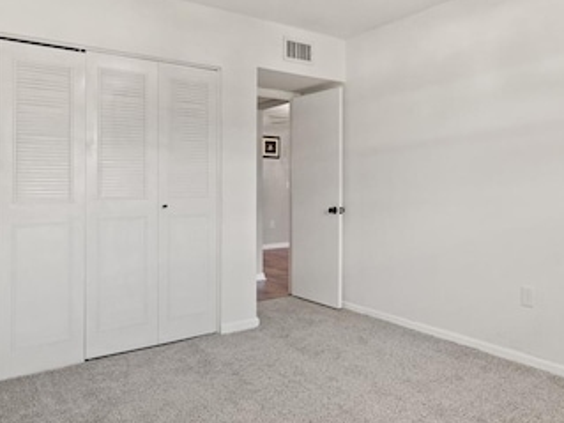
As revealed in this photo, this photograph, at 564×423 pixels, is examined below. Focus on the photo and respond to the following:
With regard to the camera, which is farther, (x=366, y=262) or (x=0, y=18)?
(x=366, y=262)

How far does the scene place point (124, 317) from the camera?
3726 millimetres

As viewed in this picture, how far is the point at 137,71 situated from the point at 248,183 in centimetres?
115

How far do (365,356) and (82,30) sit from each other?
2.81 metres

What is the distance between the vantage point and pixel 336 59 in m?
4.55

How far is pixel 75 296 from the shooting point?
3.55m

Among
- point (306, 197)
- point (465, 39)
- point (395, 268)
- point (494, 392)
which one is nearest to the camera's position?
point (494, 392)

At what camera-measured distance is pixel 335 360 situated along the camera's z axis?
3.36 m

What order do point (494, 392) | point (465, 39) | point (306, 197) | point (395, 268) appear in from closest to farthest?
point (494, 392) → point (465, 39) → point (395, 268) → point (306, 197)

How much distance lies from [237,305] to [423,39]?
2.53 meters

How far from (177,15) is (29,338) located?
235cm

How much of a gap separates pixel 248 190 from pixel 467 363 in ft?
6.88

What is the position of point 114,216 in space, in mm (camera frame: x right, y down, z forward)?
(-1096, 25, 3654)

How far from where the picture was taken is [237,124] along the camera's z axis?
4.09m

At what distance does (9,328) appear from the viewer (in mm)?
3362

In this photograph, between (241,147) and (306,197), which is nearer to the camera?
(241,147)

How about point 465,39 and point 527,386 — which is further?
point 465,39

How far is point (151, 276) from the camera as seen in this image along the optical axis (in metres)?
3.81

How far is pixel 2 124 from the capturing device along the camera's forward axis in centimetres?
327

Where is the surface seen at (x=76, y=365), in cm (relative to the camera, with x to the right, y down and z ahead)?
(-126, 96, 354)

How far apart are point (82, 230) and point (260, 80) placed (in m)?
2.07

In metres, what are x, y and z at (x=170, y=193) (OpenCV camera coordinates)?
(-0.77, -0.14, 3.85)

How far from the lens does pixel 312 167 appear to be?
492 cm
